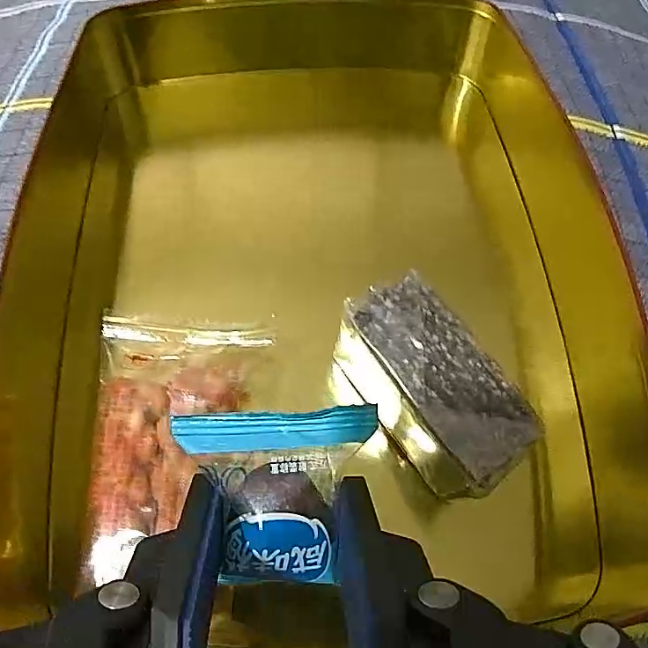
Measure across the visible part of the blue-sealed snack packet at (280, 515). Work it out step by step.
True size ≈ 3.6 cm
Edge pixels: (274, 413), (284, 579)
Size in the image = √((284 − 274)² + (579 − 413)²) = 166 px
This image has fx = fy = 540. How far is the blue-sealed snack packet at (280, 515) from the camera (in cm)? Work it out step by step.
Depth = focal length × true size ÷ size in the image = 540 × 3.6 ÷ 166 = 11.7 cm
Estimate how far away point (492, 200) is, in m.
0.200
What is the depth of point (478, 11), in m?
0.185
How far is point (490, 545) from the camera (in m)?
0.150
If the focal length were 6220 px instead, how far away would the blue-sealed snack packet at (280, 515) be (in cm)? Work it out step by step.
Depth = focal length × true size ÷ size in the image = 6220 × 3.6 ÷ 166 = 134.9 cm
